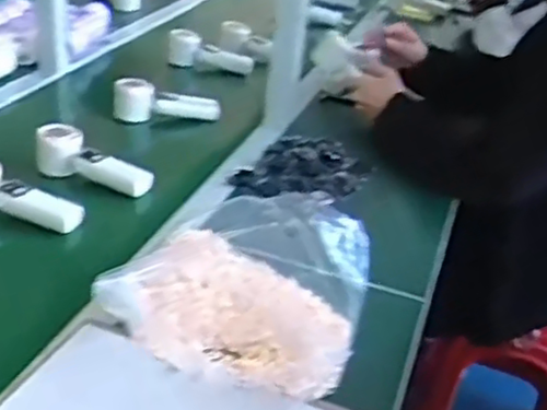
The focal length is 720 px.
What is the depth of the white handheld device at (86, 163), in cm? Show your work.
Endpoints: (35, 146), (154, 176)
True size ≈ 17.0 cm
Size in pixels = √((154 − 35)² + (176 − 146)²) = 123 px
Distance = focal length × true size / size in pixels = 720 × 17.0 / 123 = 99.5 cm
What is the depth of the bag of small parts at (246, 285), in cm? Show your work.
Endpoints: (91, 292), (367, 292)
True size ≈ 29.5 cm
Size in pixels = 367 − 91 = 276 px
Distance = focal length × true size / size in pixels = 720 × 29.5 / 276 = 77.0 cm
